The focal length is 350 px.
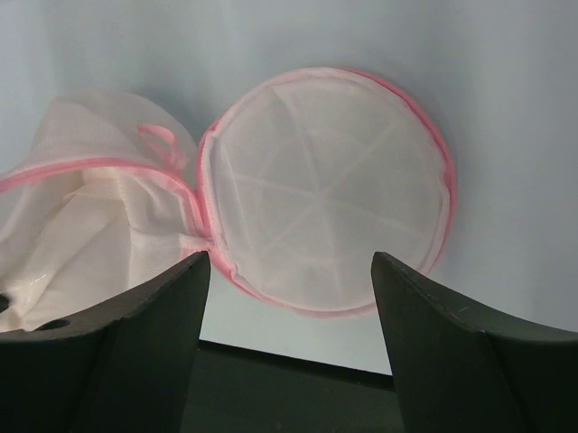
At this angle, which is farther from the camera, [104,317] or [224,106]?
[224,106]

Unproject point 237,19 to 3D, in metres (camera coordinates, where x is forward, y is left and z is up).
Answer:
(0.242, 0.038, 0.138)

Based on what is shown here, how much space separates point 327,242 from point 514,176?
0.116 metres

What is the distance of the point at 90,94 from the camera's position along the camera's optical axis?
0.233m

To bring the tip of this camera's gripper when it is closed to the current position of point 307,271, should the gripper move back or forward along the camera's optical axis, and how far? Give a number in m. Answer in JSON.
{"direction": "forward", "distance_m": 0.100}

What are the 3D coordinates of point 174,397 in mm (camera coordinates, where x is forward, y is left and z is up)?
(107, 36, -54)

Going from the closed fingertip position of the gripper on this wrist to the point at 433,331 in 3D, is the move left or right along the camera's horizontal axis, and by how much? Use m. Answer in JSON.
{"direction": "right", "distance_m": 0.035}

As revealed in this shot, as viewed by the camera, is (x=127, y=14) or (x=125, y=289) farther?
(x=127, y=14)

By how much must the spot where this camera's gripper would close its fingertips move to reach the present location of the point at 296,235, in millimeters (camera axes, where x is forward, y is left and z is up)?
(100, -4, 5)

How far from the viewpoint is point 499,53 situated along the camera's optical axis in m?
0.175

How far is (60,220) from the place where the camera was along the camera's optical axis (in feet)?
0.816

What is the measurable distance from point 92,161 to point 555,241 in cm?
26.1

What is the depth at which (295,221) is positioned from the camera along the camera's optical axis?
249 millimetres

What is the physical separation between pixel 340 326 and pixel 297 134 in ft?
0.456

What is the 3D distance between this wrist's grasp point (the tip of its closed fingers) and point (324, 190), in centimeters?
9.6

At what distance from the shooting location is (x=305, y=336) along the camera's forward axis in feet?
0.897

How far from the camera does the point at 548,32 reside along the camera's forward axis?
165 millimetres

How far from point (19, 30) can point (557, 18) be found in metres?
0.470

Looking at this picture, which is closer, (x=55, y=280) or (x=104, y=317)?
(x=104, y=317)

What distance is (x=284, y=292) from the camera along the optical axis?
0.255 metres

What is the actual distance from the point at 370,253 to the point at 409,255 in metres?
0.024

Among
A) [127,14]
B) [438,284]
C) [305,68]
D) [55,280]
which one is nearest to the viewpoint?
[438,284]

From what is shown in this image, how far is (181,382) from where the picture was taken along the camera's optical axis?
0.114 metres

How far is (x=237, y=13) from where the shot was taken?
241 mm

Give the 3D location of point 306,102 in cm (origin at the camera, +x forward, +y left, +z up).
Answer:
(22.7, -0.9, 7.5)

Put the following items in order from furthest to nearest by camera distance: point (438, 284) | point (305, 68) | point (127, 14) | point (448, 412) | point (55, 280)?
point (127, 14) → point (55, 280) → point (305, 68) → point (438, 284) → point (448, 412)

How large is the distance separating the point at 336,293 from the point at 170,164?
0.141 meters
